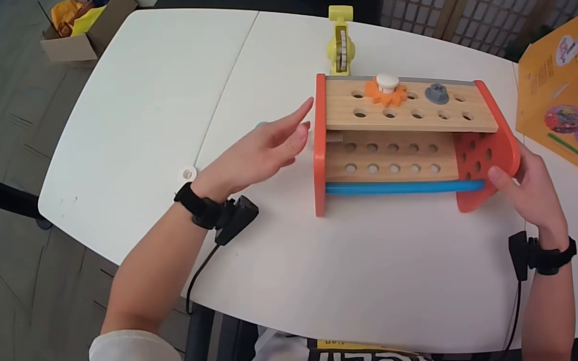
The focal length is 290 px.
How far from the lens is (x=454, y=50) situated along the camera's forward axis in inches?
21.45

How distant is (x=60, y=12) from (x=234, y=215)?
7.060 feet

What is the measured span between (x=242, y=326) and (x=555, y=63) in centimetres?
85.8

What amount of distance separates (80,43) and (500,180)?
1.90 metres

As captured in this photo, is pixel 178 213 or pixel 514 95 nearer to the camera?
pixel 178 213

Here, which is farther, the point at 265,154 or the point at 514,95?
the point at 514,95

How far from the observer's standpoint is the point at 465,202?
16.24 inches

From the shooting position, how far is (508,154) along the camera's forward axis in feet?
0.91

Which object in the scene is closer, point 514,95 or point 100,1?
point 514,95

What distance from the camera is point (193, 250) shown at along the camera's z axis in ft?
1.17

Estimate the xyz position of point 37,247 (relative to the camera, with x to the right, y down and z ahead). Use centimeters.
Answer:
(-154.3, 48.7, 128.5)

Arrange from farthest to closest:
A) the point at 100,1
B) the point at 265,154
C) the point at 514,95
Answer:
the point at 100,1, the point at 514,95, the point at 265,154

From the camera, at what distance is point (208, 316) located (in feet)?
1.59

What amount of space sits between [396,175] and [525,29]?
4.270 ft

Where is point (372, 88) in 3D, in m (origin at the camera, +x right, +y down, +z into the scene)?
(0.103, -0.111, 0.337)

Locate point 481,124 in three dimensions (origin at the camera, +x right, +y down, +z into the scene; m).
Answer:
(0.239, -0.062, 0.304)

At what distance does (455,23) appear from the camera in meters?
1.03

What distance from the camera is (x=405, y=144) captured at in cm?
45.2

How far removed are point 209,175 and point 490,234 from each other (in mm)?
431

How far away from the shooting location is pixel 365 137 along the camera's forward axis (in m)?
0.46

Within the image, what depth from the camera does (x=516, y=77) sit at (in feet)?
1.58

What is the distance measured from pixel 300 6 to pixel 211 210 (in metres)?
1.01

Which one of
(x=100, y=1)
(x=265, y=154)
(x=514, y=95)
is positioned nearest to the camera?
(x=265, y=154)
